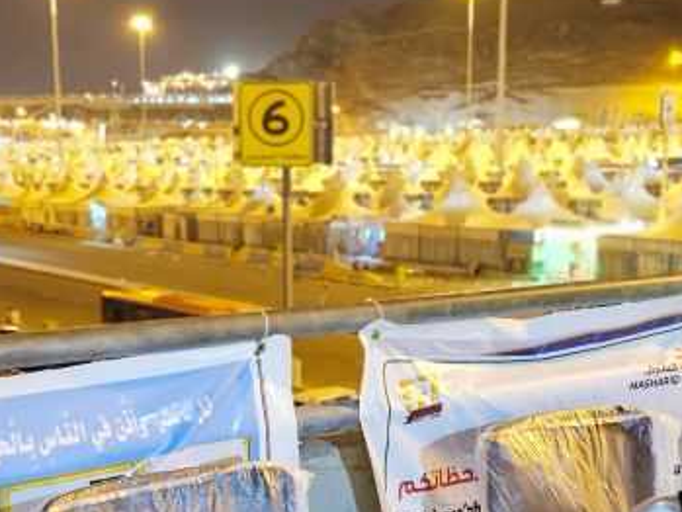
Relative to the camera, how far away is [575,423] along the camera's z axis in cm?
353

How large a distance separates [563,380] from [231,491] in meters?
1.61

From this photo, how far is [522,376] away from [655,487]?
564 mm

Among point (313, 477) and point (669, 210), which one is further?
point (669, 210)

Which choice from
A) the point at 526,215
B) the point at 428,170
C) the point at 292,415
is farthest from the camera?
the point at 428,170

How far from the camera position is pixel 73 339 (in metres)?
2.91

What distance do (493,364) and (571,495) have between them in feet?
1.74

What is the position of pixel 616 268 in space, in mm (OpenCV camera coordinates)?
(5898, 285, 24009)

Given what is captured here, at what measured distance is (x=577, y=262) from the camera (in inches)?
1021

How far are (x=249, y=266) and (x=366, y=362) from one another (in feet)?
99.2

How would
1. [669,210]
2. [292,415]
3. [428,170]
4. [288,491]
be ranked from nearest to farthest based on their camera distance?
[288,491] < [292,415] < [669,210] < [428,170]

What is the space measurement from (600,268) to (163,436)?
22.3 m

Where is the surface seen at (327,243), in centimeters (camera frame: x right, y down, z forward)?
(-43, -38, 3474)

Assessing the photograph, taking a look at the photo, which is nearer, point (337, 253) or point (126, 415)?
point (126, 415)

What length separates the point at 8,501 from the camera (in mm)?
2759

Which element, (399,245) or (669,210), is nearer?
(669,210)

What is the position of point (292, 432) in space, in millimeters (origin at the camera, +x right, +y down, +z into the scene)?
(-144, 519, 3242)

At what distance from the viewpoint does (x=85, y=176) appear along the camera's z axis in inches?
2222

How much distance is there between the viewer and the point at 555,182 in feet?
155

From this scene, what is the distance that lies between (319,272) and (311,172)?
1544cm

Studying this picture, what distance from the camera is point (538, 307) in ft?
12.8

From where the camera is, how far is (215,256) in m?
37.4

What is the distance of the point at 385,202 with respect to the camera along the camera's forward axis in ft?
126
